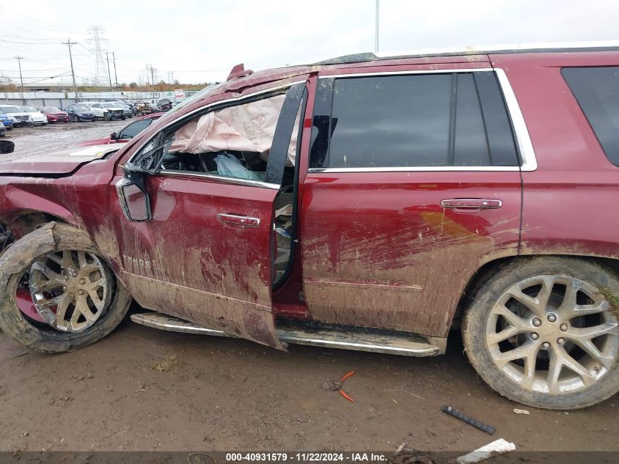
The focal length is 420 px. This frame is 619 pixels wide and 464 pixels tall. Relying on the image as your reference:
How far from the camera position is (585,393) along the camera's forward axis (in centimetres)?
233

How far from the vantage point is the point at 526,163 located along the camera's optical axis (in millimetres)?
2179

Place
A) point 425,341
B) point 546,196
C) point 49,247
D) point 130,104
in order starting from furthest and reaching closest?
point 130,104, point 49,247, point 425,341, point 546,196

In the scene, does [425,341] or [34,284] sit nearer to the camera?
[425,341]

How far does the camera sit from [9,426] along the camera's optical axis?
241 centimetres

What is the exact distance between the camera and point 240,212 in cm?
245

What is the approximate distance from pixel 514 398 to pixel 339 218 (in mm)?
1437

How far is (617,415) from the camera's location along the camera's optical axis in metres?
2.39

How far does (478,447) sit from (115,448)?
1.90 m

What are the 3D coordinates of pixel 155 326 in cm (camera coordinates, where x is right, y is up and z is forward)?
(-106, -65, 291)

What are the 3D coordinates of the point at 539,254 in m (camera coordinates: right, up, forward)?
(1.21, -0.12, 2.22)

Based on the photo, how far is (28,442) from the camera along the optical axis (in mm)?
2304

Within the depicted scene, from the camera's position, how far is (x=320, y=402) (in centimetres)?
255

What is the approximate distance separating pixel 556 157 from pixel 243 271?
179 centimetres

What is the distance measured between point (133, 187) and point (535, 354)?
8.55 feet

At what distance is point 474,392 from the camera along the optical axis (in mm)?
2607

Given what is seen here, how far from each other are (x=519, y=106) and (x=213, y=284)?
2.02 meters

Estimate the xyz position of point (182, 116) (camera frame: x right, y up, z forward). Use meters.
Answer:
(-0.83, 0.76, 2.78)

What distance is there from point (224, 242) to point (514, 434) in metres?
1.93

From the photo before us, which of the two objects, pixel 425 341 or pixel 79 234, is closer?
pixel 425 341

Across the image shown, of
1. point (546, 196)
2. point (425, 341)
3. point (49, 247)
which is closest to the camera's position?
point (546, 196)

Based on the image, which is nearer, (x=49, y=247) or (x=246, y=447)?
(x=246, y=447)

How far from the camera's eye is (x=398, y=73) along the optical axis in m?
2.41
